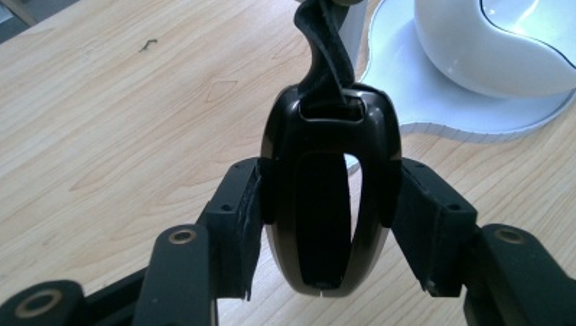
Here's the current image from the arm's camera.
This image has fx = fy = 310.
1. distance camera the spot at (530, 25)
Relative to the camera, the spot at (530, 25) sits at a depth of 23.9 cm.
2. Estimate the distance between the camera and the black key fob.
Relative to the camera, the black key fob sits at a depth of 9.9 cm.
